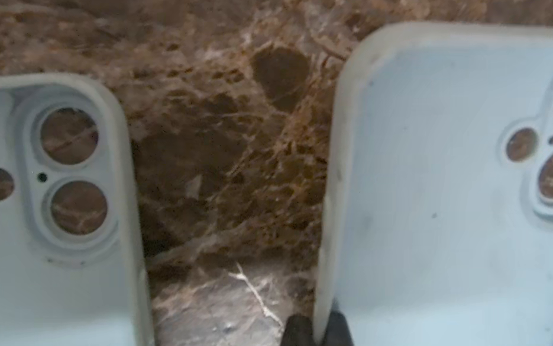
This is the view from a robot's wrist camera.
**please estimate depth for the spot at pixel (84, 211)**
110 mm

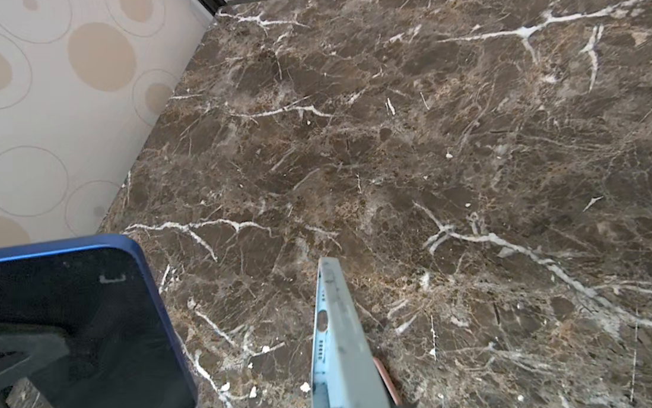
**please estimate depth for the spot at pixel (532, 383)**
278 mm

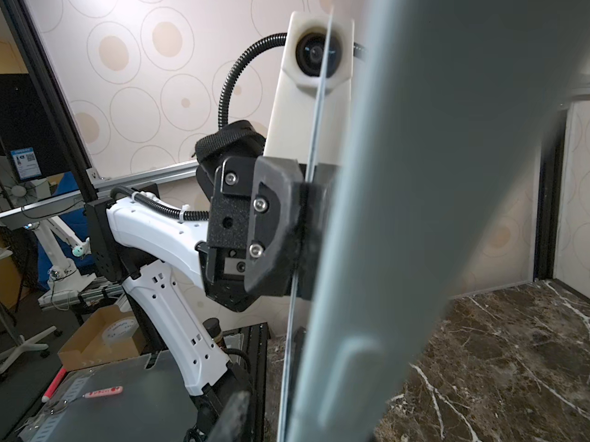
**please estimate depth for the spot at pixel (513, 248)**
801 mm

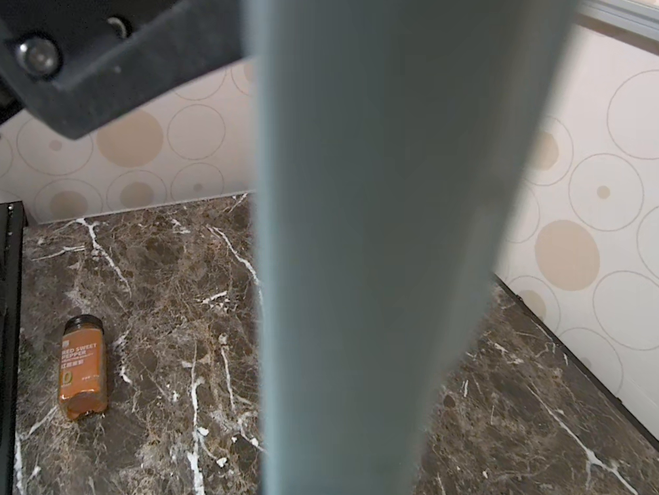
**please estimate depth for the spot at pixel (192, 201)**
794 mm

